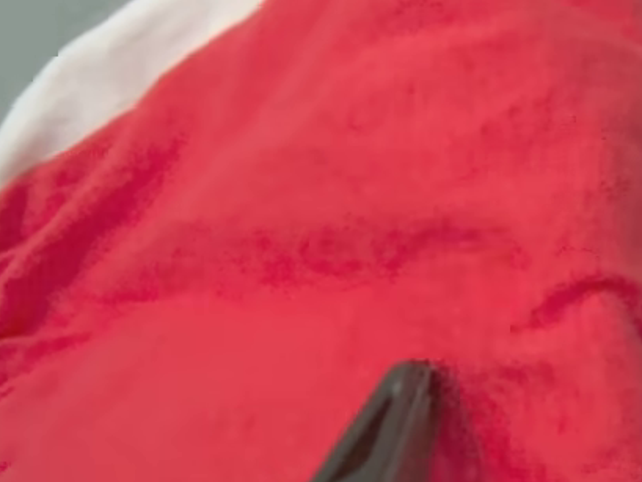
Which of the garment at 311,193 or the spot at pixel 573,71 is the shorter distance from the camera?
the spot at pixel 573,71

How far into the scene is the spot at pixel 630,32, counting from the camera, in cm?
approx. 11.8 cm

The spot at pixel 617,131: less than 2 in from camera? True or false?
false

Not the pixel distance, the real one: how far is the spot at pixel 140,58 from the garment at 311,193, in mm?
approx. 77 mm

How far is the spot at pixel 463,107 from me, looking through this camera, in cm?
approx. 12.0 cm

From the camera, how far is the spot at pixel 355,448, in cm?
approx. 9.2 cm

